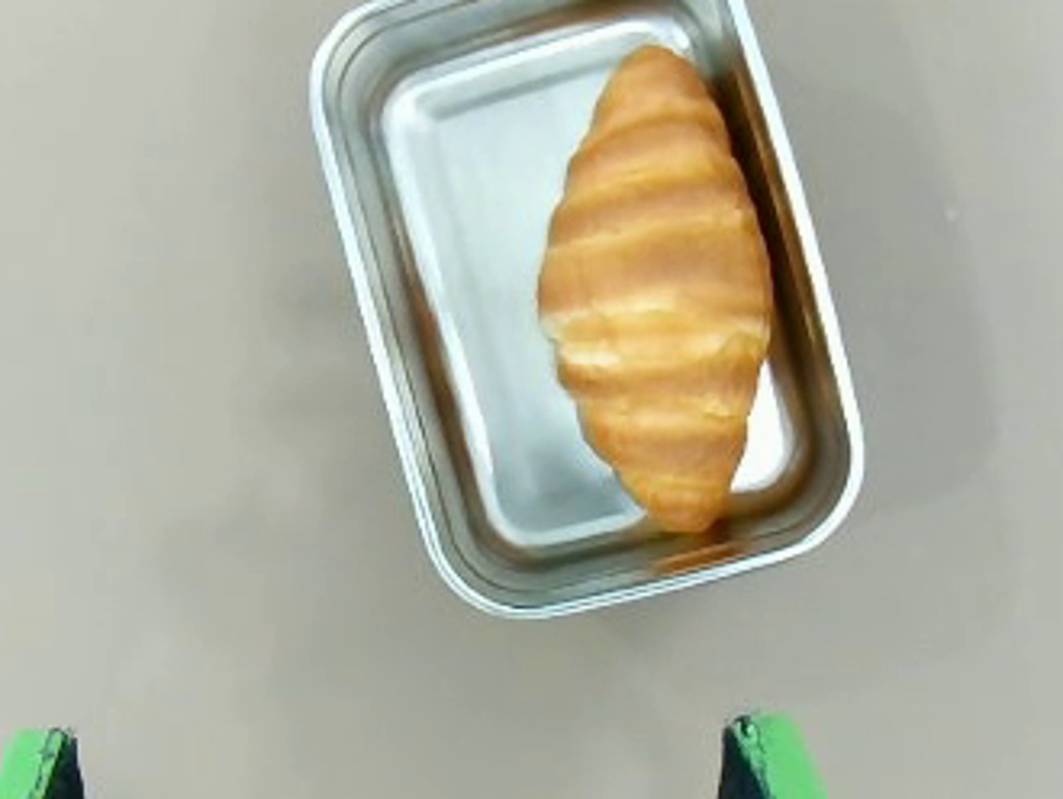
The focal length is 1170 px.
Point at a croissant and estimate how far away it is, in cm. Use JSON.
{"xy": [655, 288], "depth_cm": 32.3}
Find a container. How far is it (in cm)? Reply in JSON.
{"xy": [462, 78], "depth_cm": 37.0}
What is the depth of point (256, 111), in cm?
39.2
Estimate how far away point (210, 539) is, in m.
0.41
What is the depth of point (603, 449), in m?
0.35
